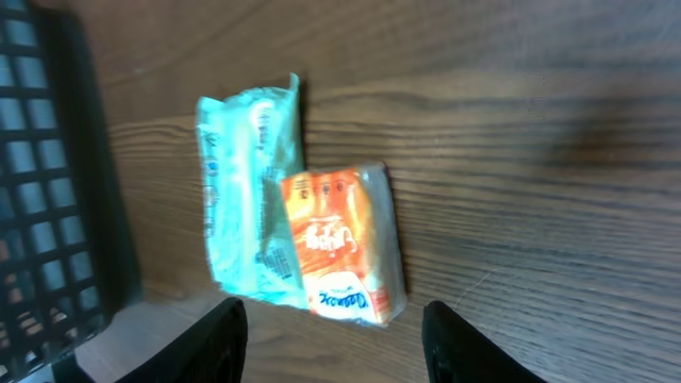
Q1. Using screen coordinates where y increases downward, is the dy needed to move a cursor from the orange packet @ <338, 201> to the teal packet @ <247, 123> negative or positive?
A1. negative

Q2. Suppose the image is rotated 180 degrees. Which of the orange packet @ <338, 201> or the teal packet @ <247, 123> would end up nearer the top edge?
A2. the orange packet

